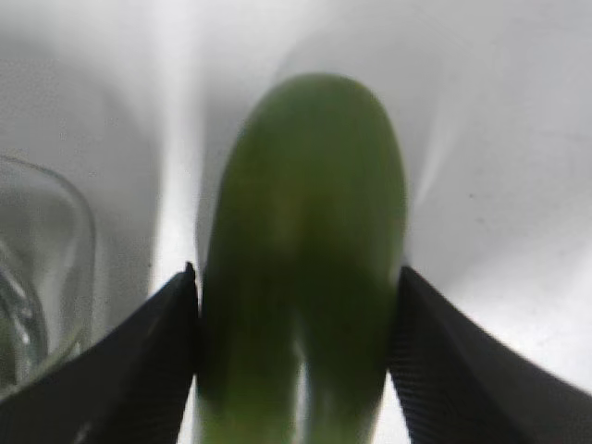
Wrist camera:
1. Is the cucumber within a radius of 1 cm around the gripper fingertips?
no
